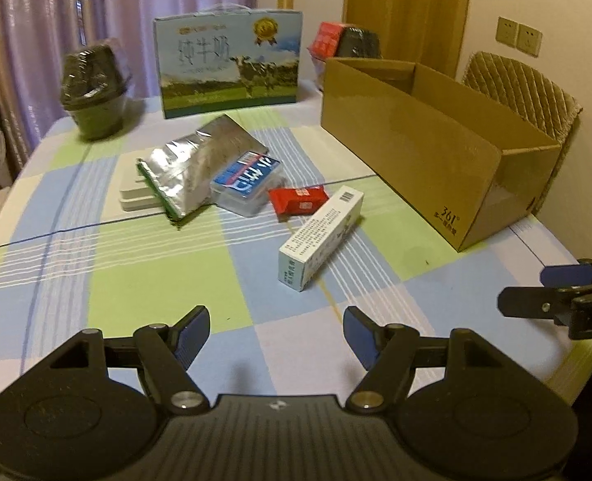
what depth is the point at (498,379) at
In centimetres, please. 5.9 cm
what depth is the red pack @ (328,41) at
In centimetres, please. 55.1 cm
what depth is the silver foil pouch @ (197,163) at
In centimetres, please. 33.5 cm
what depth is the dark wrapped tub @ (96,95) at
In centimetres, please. 38.9 cm
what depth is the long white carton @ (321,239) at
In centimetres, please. 26.4 cm
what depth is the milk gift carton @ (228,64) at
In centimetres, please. 49.2 cm
